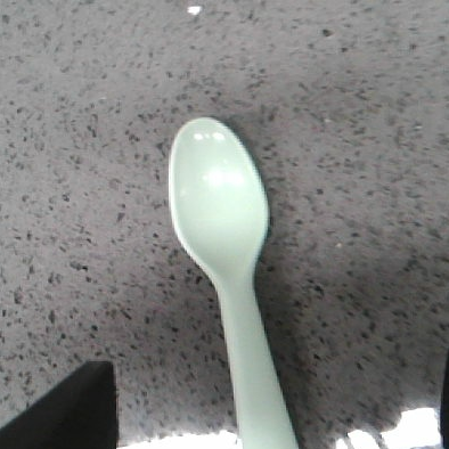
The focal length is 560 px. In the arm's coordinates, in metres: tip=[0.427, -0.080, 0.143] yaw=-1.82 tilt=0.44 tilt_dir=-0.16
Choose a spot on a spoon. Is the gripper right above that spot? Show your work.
Spoon: pixel (219, 210)
Where the gripper would land: (281, 348)
Gap right in the picture ≈ -0.021 m
Gap up in the picture ≈ 0.046 m
Picture right, in the arm's axes = (cos(yaw), sin(yaw)) = (cos(-1.82), sin(-1.82)) = (-0.247, -0.969)
Picture up, in the arm's axes = (-sin(yaw), cos(yaw)) = (0.969, -0.247)
Move = gap right × picture right + gap up × picture up = -0.021 × (-0.247, -0.969) + 0.046 × (0.969, -0.247) = (0.050, 0.009) m
Goal = tip + move = (0.427, -0.080) + (0.050, 0.009) = (0.477, -0.071) m
Length of the move = √(0.050² + 0.009²) = 0.051 m
Lined up (within 0.02 m)? 0.051 ≥ 0.02, so no
